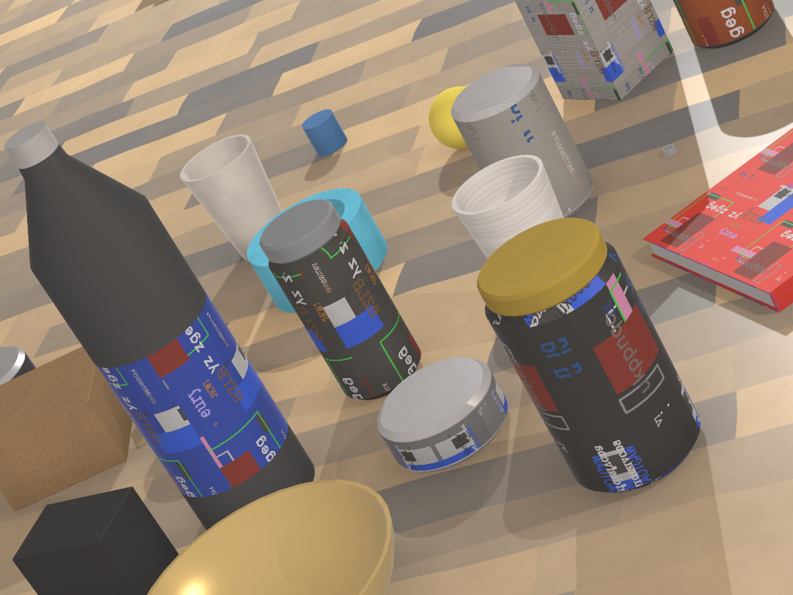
Operator: What's the distance to the jar seen at column 588, row 355 from the camera position?
[A] 111 centimetres [B] 217 centimetres
Robot: A
Operator: What's the distance to the cup seen at column 232, row 189 from the camera position?
[A] 274 centimetres [B] 166 centimetres
Robot: B
Operator: What's the distance to the box seen at column 58, row 428 from the camera position?
[A] 257 centimetres [B] 149 centimetres
Robot: B
Operator: What's the distance to the spot at pixel column 157, row 366 from the camera position?
[A] 34 centimetres [B] 65 centimetres [C] 126 centimetres
Robot: C
